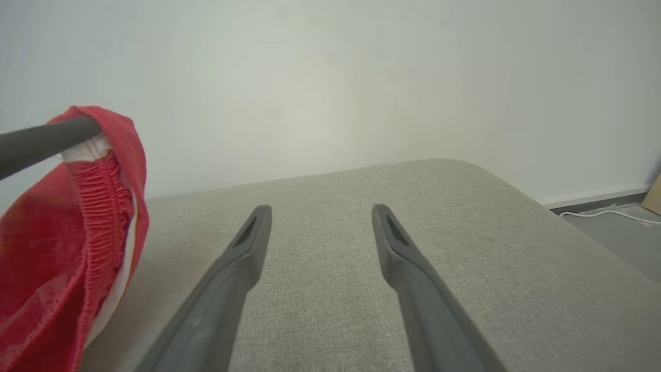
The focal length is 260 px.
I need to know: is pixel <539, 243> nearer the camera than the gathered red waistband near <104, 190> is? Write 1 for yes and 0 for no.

0

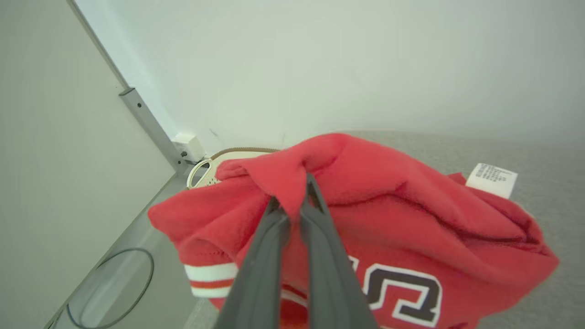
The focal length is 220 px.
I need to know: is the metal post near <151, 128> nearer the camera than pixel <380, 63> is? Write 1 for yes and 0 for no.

0

